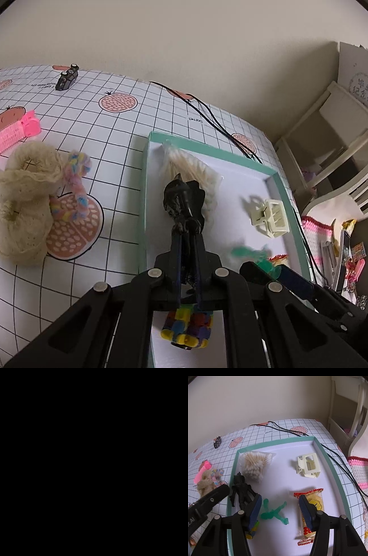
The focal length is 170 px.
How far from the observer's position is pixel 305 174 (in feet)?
1.526

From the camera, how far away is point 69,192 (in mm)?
147

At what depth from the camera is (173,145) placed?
0.209m

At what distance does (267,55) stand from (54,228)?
20.32 inches

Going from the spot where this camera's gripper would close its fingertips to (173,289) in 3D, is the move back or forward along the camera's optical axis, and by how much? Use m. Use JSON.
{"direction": "back", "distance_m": 0.059}

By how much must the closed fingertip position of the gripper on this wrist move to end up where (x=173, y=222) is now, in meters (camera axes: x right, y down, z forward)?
(-0.012, -0.003, 0.048)

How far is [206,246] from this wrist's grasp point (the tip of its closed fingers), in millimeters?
59

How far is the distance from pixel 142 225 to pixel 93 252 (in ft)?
0.169

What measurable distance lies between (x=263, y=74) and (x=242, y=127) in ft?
0.537

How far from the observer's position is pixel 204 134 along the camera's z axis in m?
0.303

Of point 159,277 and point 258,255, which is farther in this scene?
point 258,255

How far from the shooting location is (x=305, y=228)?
0.295 meters

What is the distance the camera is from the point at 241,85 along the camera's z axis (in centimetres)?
38.3

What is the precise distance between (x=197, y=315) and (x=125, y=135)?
223mm

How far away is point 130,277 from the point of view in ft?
0.429

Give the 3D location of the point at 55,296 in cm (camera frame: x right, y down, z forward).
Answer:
(-10.7, 9.0, 9.1)

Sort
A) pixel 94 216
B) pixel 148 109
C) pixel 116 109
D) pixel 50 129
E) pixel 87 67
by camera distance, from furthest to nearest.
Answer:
pixel 87 67
pixel 148 109
pixel 116 109
pixel 50 129
pixel 94 216

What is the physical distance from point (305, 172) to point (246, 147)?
12.76 inches

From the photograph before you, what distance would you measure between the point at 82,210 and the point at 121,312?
0.322ft

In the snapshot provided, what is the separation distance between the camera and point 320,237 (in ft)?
1.043

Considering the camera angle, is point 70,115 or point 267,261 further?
point 70,115

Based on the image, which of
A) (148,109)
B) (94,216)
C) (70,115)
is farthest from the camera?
(148,109)

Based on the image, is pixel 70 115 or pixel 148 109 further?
pixel 148 109

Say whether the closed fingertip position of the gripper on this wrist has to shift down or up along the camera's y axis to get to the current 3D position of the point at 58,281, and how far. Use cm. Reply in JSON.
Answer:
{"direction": "down", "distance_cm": 3.6}

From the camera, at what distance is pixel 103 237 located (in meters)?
0.141

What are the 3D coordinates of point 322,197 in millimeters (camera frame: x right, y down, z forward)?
(285, 23, 274)

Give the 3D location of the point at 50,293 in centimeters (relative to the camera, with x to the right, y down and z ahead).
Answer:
(-11.2, 8.8, 9.0)
